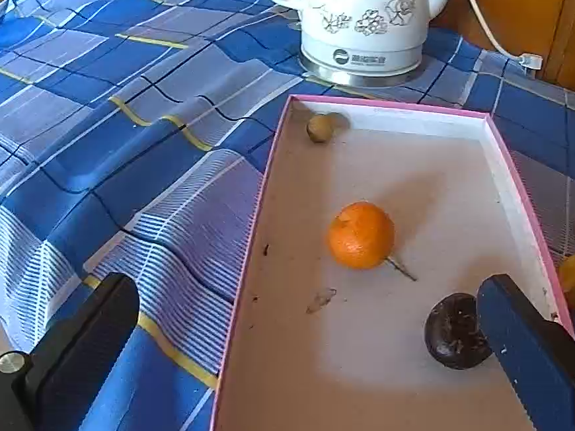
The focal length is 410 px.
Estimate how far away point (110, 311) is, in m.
0.09
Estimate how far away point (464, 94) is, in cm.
44.6
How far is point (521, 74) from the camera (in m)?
0.51
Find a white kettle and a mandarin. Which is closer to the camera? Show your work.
White kettle: pixel (363, 6), depth ≈ 39.9 cm
Mandarin: pixel (361, 233), depth ≈ 23.6 cm
Comparison: 23.6 < 39.9
Closer: mandarin
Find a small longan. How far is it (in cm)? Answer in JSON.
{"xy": [320, 129], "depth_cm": 35.5}
